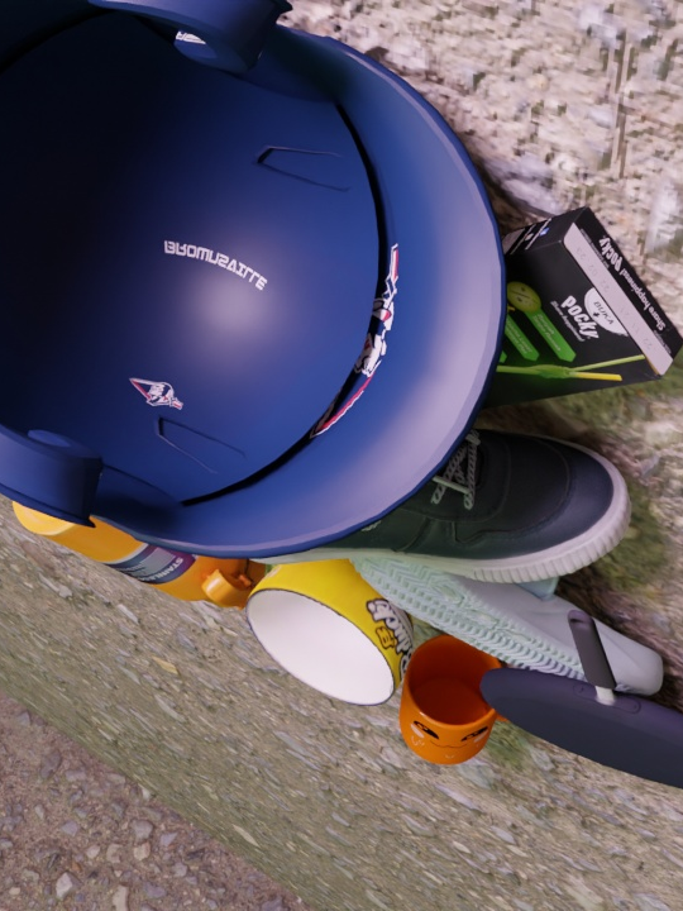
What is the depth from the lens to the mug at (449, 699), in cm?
93.0
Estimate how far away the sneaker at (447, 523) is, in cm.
61.4
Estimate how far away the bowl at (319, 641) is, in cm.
79.5
